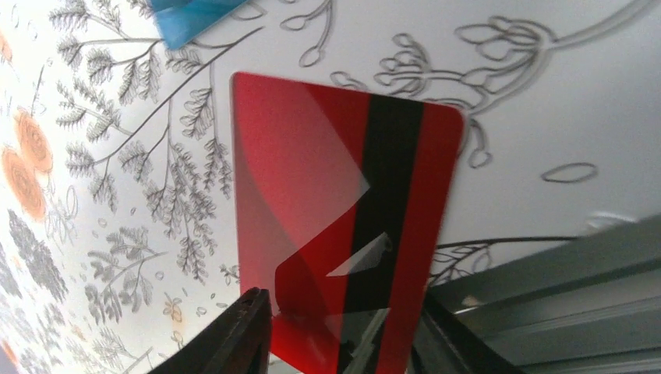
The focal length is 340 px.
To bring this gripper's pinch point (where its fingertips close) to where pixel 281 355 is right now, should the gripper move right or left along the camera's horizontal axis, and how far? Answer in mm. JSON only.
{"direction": "left", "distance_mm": 17}

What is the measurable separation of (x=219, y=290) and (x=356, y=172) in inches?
2.85

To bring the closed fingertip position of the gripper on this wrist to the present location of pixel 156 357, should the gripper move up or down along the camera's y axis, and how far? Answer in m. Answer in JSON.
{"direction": "down", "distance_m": 0.048}

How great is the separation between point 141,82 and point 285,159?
0.179 feet

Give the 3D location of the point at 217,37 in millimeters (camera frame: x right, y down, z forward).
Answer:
(-27, -34, 78)

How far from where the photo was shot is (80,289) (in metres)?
0.18

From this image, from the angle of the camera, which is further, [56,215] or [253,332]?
[56,215]

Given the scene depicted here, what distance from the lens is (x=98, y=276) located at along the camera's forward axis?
165 millimetres

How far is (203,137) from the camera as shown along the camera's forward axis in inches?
3.62

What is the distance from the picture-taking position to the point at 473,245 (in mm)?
64

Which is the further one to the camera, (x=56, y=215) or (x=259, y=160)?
(x=56, y=215)

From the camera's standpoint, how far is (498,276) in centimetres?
6.3

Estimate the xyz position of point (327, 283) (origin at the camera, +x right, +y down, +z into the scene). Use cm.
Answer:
(-0.1, 2.4, 8.3)

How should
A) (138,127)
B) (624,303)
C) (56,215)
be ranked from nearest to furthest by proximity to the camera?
(624,303)
(138,127)
(56,215)

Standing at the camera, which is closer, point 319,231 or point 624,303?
point 624,303

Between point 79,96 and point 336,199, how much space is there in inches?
4.18

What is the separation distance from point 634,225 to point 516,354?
1.34 inches

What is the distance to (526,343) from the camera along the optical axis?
66 millimetres

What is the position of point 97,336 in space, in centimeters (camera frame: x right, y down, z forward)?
(-13.9, 8.9, 19.7)

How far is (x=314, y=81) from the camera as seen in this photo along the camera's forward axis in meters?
0.07

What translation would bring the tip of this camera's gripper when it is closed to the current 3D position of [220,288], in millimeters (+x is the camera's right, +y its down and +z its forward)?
(-39, 0, 17)

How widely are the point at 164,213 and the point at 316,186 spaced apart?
2.67 inches

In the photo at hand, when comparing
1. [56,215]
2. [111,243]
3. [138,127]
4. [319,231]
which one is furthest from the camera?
[56,215]

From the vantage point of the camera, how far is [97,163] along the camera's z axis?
127 mm

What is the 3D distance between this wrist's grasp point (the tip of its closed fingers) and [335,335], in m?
0.009

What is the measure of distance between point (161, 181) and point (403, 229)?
0.08m

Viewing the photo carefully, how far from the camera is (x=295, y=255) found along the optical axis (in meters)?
0.09
